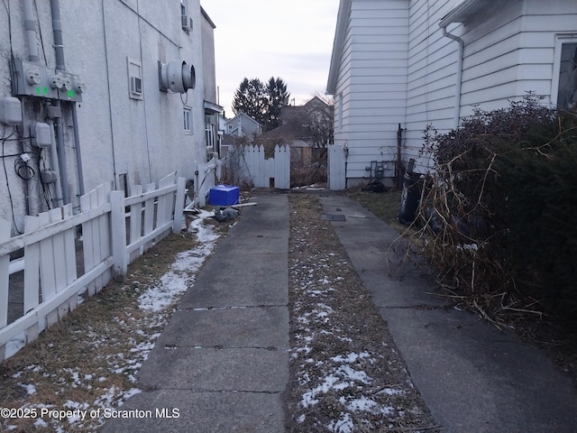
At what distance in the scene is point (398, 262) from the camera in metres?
5.83

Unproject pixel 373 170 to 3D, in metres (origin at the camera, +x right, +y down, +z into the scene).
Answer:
(2.51, -1.37, 13.13)

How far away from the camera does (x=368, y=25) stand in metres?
12.2

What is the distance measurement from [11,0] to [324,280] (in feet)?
16.3

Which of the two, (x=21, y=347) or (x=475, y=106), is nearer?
(x=21, y=347)

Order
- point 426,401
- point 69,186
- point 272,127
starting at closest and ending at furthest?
point 426,401 → point 69,186 → point 272,127

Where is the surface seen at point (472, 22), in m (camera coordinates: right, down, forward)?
(3.09, -3.26, 7.49)

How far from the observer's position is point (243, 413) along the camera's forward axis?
8.76 feet

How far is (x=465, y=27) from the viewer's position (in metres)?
7.85

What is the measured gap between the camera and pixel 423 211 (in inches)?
195

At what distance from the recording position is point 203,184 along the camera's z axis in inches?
379

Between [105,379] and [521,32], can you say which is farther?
[521,32]

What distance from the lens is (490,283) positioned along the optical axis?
14.5 ft

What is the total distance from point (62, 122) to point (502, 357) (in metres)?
6.22

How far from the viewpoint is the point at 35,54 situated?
560cm

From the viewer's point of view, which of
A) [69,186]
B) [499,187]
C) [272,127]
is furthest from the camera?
[272,127]

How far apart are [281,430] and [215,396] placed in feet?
1.76

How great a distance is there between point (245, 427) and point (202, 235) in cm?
503

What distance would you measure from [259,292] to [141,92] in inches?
246

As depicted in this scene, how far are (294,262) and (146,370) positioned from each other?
2.92m

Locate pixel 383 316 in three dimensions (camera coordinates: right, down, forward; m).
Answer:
(0.87, 0.91, 4.09)

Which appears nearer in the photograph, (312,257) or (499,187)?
(499,187)

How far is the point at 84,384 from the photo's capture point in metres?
2.94
